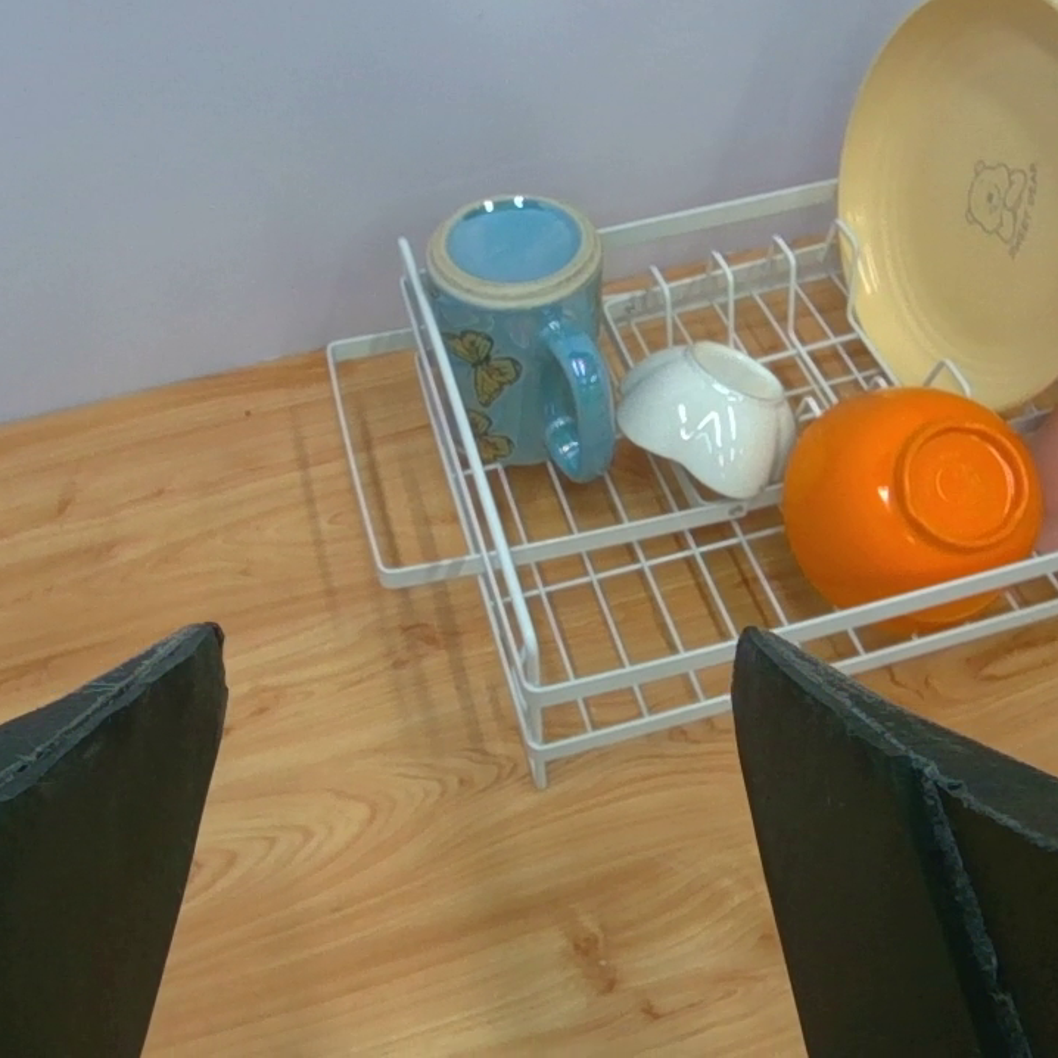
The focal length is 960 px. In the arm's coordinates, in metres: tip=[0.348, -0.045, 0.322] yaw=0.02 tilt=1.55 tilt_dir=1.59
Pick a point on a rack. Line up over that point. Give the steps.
Rack: at (535, 705)
Going straight down, the gripper lands at: (548, 1054)
Gap right in the picture ≈ 0.002 m
Gap up in the picture ≈ 0.110 m
Picture right, in the arm's axes = (cos(yaw), sin(yaw)) = (cos(0.02), sin(0.02)) = (1.000, 0.020)
Picture up, in the arm's axes = (-sin(yaw), cos(yaw)) = (-0.020, 1.000)
Move = gap right * picture right + gap up * picture up = 0.002 * (1.000, 0.020) + 0.110 * (-0.020, 1.000) = (0.000, 0.110) m
Target = tip + move = (0.348, -0.045) + (0.000, 0.110) = (0.348, 0.065) m
Length of the move = sqrt(0.000^2 + 0.110^2) = 0.110 m
Already lined up (within 0.02 m)? 0.110 >= 0.02, so no
